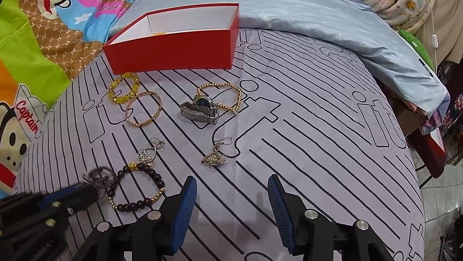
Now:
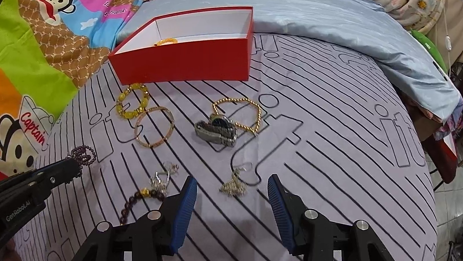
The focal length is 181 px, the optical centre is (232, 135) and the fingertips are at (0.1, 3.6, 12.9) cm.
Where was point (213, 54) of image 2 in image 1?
[199, 45]
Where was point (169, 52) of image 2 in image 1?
[159, 42]
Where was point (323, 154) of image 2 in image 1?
[299, 132]
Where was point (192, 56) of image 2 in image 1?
[180, 46]
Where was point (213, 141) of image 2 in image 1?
[197, 119]
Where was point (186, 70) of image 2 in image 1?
[174, 60]
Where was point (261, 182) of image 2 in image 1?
[240, 155]
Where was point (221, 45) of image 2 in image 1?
[207, 36]
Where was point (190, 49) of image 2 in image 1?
[178, 41]
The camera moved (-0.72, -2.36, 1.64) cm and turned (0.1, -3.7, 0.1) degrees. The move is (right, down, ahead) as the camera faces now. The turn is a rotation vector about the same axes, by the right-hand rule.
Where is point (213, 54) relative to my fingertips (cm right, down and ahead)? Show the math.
In image 1: (199, 45)
Lens distortion: too large to triangulate
Depth ~ 21.5 cm
Right of the camera ~ -2.4 cm
Down from the camera ~ -10.4 cm
From the fingertips = (right, down, depth) - fingertips = (-2.4, -10.4, 21.5) - (0.1, 3.6, 12.9) = (-2.5, -14.0, 8.6) cm
Between the fingers? no
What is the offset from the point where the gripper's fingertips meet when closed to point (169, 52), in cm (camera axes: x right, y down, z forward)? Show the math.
In image 1: (159, 42)
Lens distortion: too large to triangulate
Depth ~ 21.5 cm
Right of the camera ~ -8.5 cm
Down from the camera ~ -11.3 cm
From the fingertips = (right, down, depth) - fingertips = (-8.5, -11.3, 21.5) - (0.1, 3.6, 12.9) = (-8.6, -14.9, 8.6) cm
Between the fingers? no
